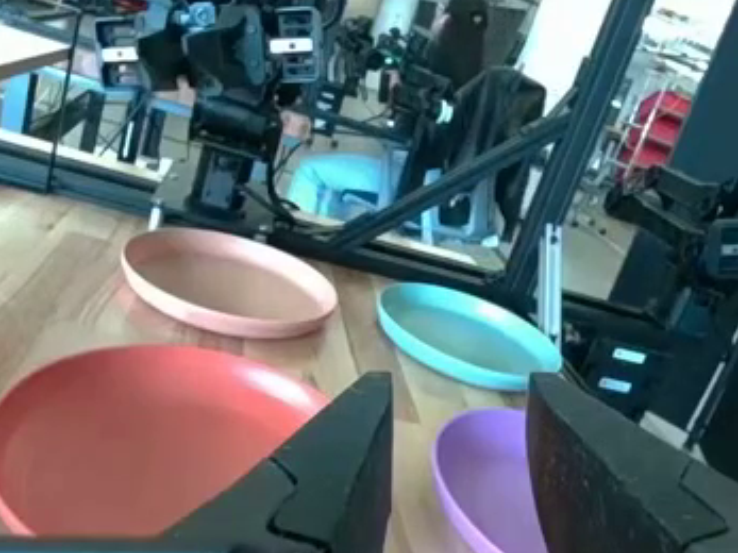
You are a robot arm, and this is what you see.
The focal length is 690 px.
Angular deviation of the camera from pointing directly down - 71°
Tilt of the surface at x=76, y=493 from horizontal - 7°
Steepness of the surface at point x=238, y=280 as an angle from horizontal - 1°
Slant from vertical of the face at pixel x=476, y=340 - 89°
